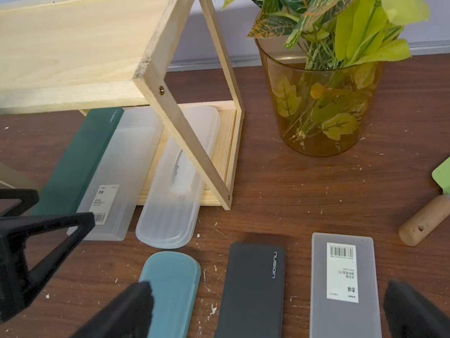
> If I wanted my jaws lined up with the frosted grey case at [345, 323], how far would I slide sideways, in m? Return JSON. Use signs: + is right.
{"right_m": 0.091}
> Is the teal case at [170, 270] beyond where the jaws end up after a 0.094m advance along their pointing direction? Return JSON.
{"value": true}
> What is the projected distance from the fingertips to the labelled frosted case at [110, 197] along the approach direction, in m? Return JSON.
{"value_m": 0.242}
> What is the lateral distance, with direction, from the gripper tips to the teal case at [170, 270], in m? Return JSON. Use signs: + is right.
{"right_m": -0.113}
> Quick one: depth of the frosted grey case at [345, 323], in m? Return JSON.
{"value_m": 0.260}
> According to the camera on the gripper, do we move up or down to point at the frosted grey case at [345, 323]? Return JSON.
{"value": "down"}
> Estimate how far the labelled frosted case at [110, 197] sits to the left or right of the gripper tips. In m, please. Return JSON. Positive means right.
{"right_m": -0.217}
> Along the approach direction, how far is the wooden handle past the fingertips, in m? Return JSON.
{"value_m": 0.164}
